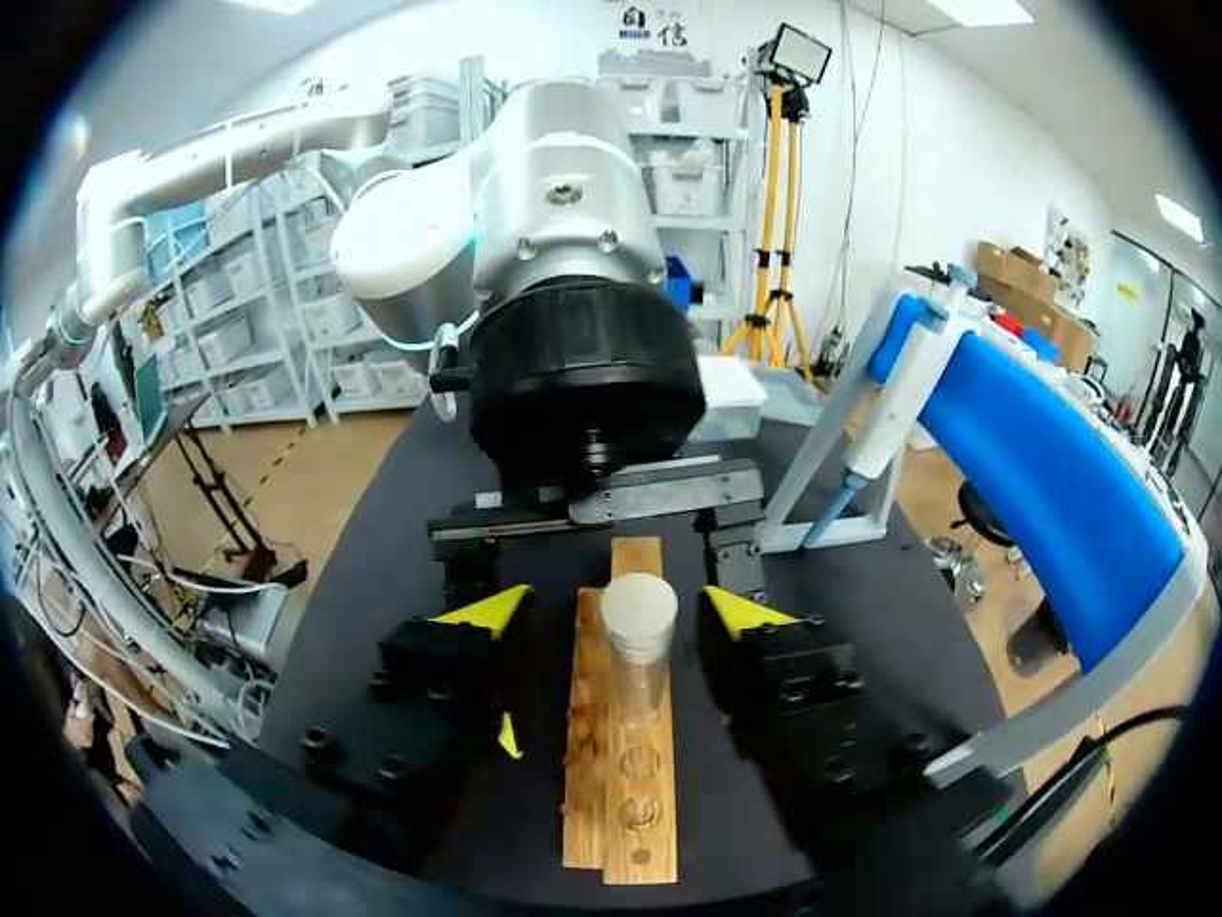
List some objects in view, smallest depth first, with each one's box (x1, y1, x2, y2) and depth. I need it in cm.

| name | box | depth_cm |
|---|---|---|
| clear tube with white cap | [601, 573, 678, 728] | 11.9 |
| white plastic box | [689, 355, 768, 441] | 50.7 |
| white plastic box | [643, 141, 726, 216] | 134.8 |
| white plastic box | [296, 220, 336, 267] | 145.7 |
| white metal shelf | [655, 214, 741, 233] | 146.9 |
| yellow tripod | [722, 86, 813, 384] | 162.5 |
| white plastic box | [302, 281, 361, 342] | 164.1 |
| white plastic box | [367, 352, 426, 403] | 190.8 |
| white plastic box | [330, 352, 378, 397] | 191.2 |
| white metal shelf | [332, 394, 424, 413] | 199.7 |

